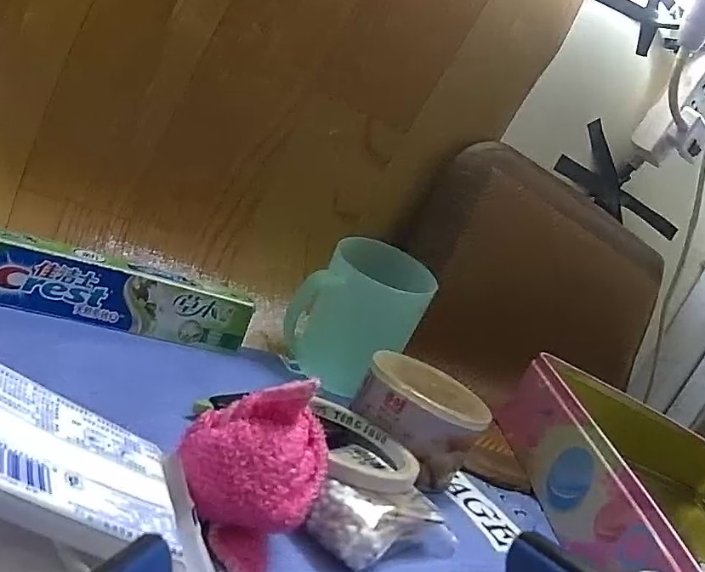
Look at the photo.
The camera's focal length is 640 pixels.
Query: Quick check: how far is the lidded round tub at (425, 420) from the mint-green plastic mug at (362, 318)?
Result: 4.1in
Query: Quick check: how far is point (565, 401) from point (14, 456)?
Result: 14.8in
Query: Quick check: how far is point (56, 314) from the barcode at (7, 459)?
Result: 8.0in
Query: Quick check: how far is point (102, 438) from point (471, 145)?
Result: 15.8in
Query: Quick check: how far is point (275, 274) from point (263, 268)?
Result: 0.5in
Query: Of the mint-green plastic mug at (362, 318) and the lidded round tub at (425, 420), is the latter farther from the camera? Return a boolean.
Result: False
